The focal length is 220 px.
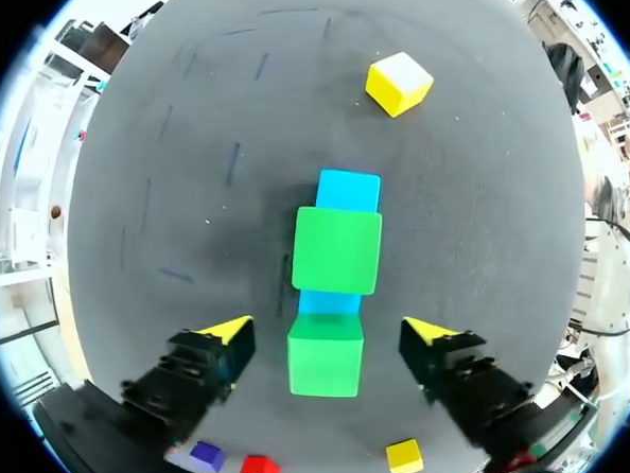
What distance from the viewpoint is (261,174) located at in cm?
14.0

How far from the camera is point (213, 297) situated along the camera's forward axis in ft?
0.475

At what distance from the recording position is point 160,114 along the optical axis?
0.148m

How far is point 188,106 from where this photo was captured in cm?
14.5

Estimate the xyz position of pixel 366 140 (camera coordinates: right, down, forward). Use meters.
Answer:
(0.033, -0.063, 0.134)

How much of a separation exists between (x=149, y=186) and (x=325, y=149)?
0.493ft

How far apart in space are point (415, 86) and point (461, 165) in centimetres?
6.6

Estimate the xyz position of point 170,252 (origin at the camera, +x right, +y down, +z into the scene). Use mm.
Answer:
(-113, 13, 148)

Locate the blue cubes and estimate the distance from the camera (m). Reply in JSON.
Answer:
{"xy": [347, 188], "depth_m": 0.106}

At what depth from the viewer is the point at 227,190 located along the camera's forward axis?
0.143 meters

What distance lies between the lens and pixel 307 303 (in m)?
0.108

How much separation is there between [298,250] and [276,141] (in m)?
0.094

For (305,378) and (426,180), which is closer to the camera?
(305,378)

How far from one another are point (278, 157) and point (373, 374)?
166 millimetres

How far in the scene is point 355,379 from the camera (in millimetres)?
78

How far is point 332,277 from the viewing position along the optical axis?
7.8 cm
